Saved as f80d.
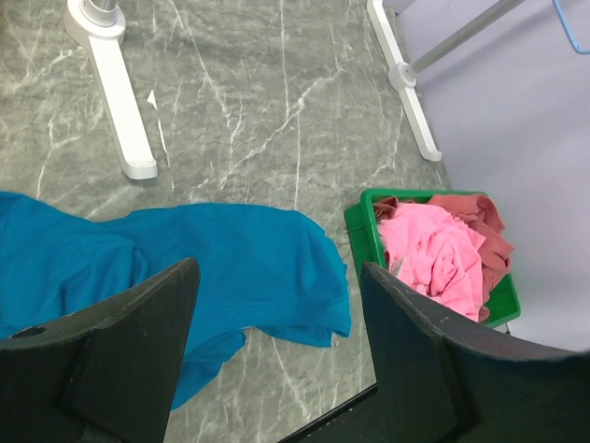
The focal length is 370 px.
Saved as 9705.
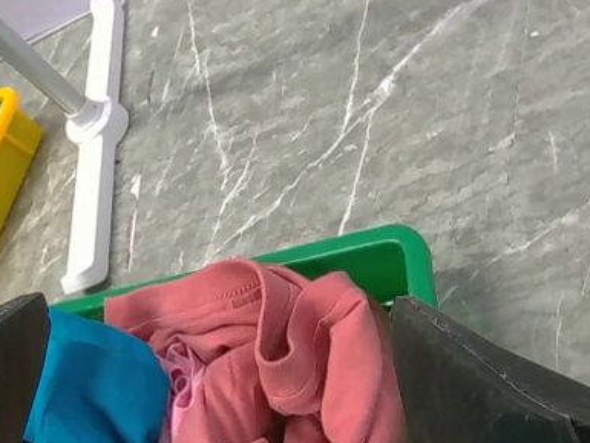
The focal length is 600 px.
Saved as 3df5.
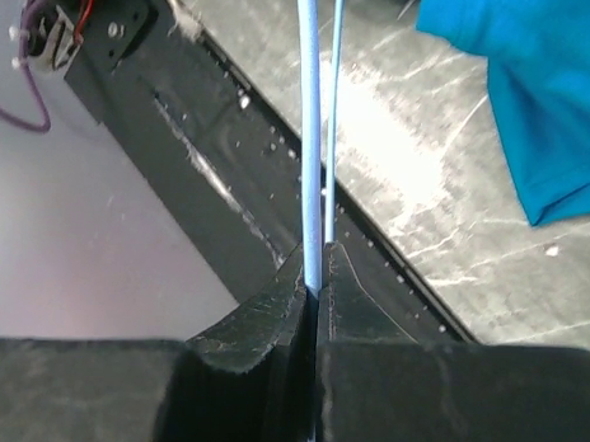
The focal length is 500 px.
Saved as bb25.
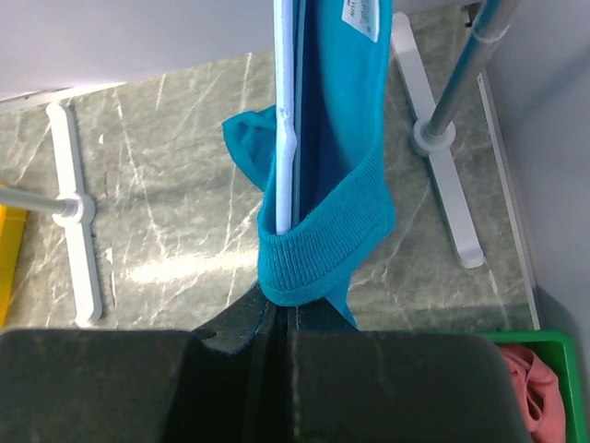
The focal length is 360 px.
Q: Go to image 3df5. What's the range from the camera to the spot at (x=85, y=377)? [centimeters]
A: 3.4 centimeters
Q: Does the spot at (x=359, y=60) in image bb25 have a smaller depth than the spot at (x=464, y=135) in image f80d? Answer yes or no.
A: Yes
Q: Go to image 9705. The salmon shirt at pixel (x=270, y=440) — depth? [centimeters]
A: 28.7 centimeters
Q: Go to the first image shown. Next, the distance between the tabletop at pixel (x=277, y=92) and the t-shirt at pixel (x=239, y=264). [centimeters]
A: 30.7 centimeters
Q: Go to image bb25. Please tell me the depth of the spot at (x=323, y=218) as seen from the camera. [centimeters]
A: 9.6 centimeters
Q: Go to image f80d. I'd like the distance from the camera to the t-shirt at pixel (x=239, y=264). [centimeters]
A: 35.6 centimeters
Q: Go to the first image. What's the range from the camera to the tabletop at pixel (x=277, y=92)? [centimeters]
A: 55.0 centimeters
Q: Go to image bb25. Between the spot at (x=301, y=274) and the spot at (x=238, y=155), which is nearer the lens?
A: The spot at (x=301, y=274)
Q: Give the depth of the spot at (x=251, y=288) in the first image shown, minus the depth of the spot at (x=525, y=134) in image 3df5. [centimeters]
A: 8.6 centimeters
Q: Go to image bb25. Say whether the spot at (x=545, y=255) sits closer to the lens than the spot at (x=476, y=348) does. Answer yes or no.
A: No
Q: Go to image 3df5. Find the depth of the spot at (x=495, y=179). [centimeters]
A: 29.7 centimeters
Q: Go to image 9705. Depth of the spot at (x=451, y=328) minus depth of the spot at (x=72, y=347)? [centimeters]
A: -17.1 centimeters
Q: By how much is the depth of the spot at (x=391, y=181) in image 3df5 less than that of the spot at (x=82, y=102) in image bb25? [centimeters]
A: 28.8 centimeters
